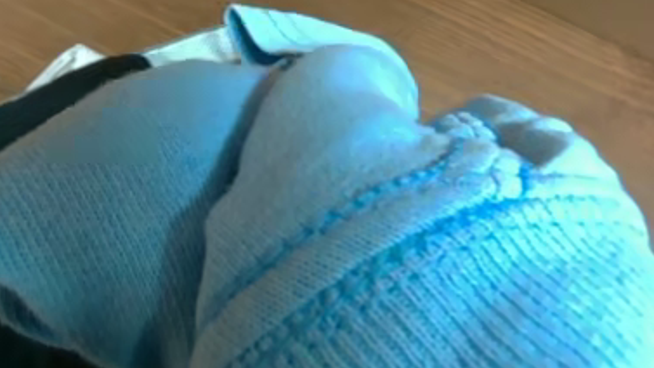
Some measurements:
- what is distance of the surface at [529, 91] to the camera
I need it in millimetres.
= 465
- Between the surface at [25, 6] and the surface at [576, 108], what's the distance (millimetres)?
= 447
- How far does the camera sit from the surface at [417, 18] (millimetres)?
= 463
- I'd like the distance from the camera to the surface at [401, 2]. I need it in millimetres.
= 464
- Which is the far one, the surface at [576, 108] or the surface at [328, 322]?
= surface at [576, 108]
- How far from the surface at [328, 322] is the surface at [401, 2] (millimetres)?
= 433
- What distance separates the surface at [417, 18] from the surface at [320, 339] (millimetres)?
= 430
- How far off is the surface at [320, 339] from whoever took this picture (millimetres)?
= 69
